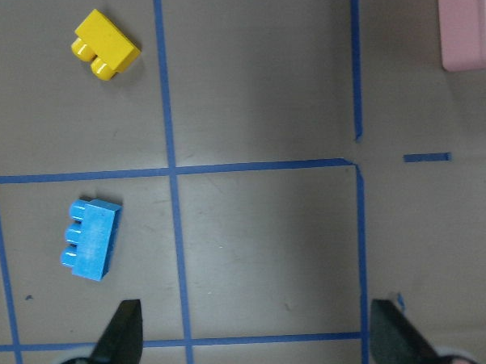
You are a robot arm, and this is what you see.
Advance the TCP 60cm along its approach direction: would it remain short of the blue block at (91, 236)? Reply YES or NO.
NO.
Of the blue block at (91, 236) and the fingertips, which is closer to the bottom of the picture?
The fingertips.
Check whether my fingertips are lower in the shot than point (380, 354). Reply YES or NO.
NO.
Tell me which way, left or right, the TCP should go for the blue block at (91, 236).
Left.
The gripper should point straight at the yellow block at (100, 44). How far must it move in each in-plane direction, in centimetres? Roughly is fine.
17cm left, then 18cm up.
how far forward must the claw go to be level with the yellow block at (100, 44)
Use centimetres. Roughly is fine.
31cm.
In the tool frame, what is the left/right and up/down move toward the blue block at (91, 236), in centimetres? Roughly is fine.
19cm left, then 6cm down.
